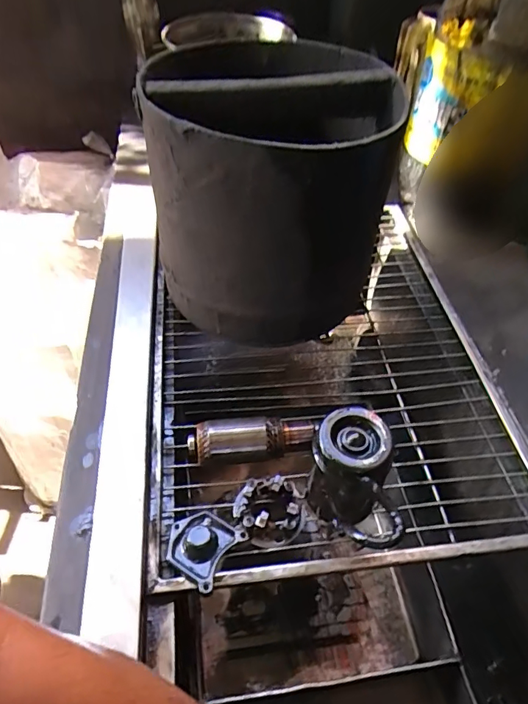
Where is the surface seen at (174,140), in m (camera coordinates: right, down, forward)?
(-0.084, -0.199, 0.451)

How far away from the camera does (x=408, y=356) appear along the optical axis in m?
0.646

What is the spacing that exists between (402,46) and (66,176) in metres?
0.761

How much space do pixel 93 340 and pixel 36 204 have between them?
0.661 m

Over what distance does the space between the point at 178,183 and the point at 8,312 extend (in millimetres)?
752

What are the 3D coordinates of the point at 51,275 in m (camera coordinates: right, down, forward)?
(-0.420, -0.151, 0.947)

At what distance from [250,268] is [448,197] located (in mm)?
452

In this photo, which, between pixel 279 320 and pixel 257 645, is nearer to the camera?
pixel 279 320

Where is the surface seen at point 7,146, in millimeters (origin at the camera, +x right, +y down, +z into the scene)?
(-657, -526, 1229)

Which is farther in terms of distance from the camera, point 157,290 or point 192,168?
point 157,290

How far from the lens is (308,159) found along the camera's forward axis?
1.403 ft

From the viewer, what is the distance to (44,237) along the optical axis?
101.2 centimetres

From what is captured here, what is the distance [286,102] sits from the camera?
525mm

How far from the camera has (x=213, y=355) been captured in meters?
0.638

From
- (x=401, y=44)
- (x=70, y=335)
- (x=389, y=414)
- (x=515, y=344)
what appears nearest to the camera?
(x=389, y=414)

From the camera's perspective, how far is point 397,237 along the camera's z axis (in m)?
0.829

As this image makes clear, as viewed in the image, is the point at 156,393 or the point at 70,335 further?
the point at 70,335

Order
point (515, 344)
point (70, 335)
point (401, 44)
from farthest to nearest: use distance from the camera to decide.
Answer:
point (70, 335) > point (401, 44) > point (515, 344)

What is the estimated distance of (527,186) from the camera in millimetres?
747

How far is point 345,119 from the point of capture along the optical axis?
22.67 inches

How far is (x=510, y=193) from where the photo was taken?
2.503 feet

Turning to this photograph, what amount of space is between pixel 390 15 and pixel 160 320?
83.2 cm

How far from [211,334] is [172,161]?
0.789ft
